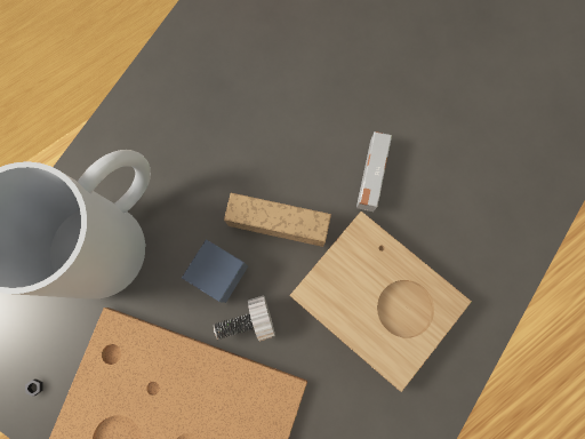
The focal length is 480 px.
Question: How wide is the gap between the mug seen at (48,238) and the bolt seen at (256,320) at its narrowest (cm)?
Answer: 7 centimetres

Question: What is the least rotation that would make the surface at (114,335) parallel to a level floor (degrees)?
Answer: 0 deg

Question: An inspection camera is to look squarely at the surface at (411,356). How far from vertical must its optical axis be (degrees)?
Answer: 0 deg

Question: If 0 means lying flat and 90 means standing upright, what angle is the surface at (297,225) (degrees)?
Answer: 0 deg

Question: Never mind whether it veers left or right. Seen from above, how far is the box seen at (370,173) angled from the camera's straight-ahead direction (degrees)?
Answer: 14 deg

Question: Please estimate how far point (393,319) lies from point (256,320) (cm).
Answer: 10 centimetres

